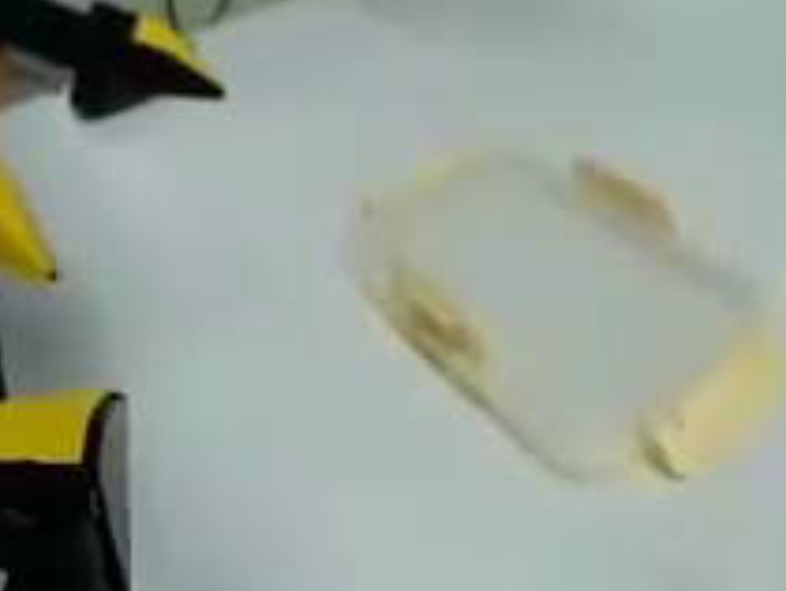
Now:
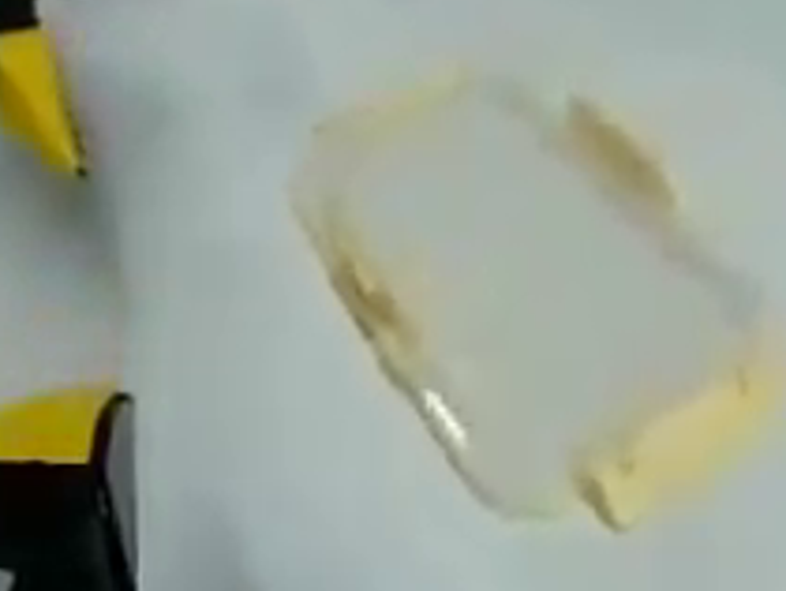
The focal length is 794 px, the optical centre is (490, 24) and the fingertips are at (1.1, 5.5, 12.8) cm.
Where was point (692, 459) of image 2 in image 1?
[733, 412]
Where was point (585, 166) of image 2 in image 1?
[591, 209]
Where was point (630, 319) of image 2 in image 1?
[655, 319]
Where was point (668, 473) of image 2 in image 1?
[714, 426]
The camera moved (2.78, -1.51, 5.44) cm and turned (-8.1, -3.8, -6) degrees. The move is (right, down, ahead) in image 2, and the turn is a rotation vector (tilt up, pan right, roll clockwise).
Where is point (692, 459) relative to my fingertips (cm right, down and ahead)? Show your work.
Match in image 1: (733, 412)
Lens distortion: noticeable, but triangulation still works here
Without the rotation = (733, 412) rotated by (8.1, 3.8, 6) degrees = (741, 312)
Parallax in y = 312 - 459 = -147 px
Pixels from centre = 312 - 24 = 288 px
Depth = (focal length * move down - pixels from centre * move ahead) / parallax = (794 * (-1.51) - 288 * 5.44) / (-147) = (-1198.94 - 1566.72) / (-147) = -2765.66 / (-147) = 18.8 cm
Right of the camera ≈ 5.5 cm
Down from the camera ≈ 11.9 cm
Offset = (right, down, depth) - fingertips = (5.5, 11.9, 18.8) - (1.1, 5.5, 12.8) = (4.4, 6.4, 6.0) cm
Between the fingers? no
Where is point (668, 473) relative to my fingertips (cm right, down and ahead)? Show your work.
Match in image 1: (714, 426)
Lens distortion: noticeable, but triangulation still works here
Without the rotation = (714, 426) rotated by (8.1, 3.8, 6) degrees = (720, 322)
Parallax in y = 322 - 473 = -151 px
Pixels from centre = 322 - 24 = 298 px
Depth = (focal length * move down - pixels from centre * move ahead) / parallax = (794 * (-1.51) - 298 * 5.44) / (-151) = (-1198.94 - 1621.12) / (-151) = -2820.06 / (-151) = 18.7 cm
Right of the camera ≈ 4.8 cm
Down from the camera ≈ 12.2 cm
Offset = (right, down, depth) - fingertips = (4.8, 12.2, 18.7) - (1.1, 5.5, 12.8) = (3.7, 6.7, 5.9) cm
Between the fingers? no
